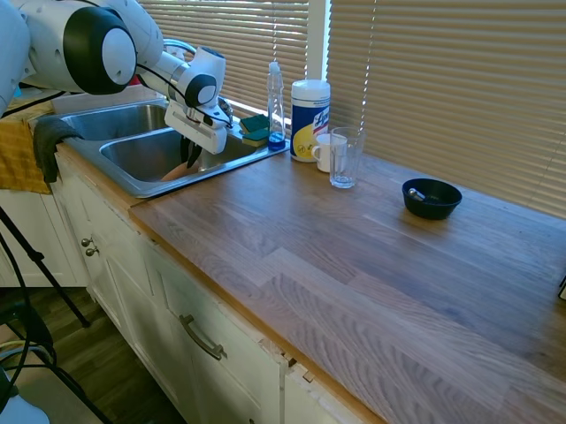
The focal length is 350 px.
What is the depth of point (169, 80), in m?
0.80
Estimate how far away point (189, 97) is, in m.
0.80
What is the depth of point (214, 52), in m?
0.85
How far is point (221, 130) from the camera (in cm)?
94.7
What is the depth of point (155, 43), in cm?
58.1
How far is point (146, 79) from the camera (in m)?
0.81
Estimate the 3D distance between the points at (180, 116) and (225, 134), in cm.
14.3
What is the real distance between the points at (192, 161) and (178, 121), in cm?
12.1
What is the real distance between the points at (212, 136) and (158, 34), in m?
0.37
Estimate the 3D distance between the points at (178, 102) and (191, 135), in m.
0.17
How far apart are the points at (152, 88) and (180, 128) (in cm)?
17.3
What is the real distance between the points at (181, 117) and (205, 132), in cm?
9.0
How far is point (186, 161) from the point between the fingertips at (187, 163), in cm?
1.0
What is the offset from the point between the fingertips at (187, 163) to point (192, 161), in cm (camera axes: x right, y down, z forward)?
1.9, -0.5, -2.0
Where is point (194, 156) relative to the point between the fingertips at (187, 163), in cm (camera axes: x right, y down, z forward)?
2.7, -1.7, -3.1
